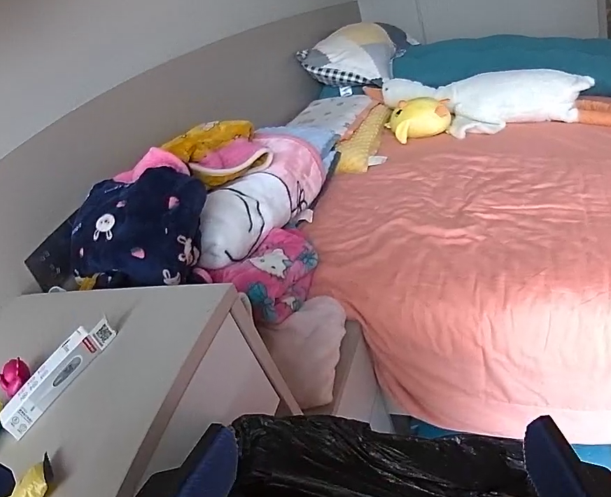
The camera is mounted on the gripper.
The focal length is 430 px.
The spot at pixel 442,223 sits 0.921 m from the camera.
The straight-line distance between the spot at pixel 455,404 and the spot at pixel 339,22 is 2.097 m.
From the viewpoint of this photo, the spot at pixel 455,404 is 0.818 m away.
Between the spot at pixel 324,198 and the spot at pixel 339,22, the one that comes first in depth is the spot at pixel 324,198.
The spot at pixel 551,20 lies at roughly 2.149 m from the camera.
